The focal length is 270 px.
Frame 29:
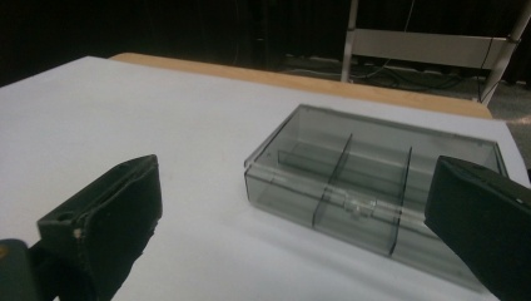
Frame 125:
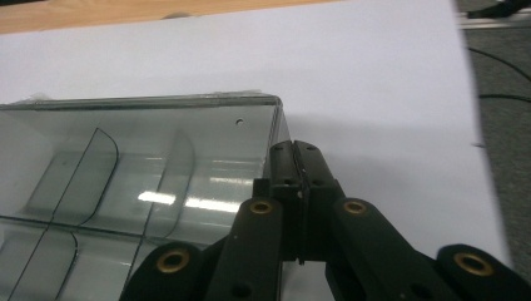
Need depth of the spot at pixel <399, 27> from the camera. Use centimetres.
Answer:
18.8 cm
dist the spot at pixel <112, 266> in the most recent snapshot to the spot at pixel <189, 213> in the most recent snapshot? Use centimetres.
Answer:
4.9 cm
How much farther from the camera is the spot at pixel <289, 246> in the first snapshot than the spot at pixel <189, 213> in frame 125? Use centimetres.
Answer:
6.2 cm
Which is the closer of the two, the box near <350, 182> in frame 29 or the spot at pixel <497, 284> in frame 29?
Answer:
The spot at pixel <497, 284> in frame 29
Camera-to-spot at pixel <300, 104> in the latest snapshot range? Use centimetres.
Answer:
17.5 cm
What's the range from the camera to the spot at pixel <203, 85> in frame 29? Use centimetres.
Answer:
47.1 cm
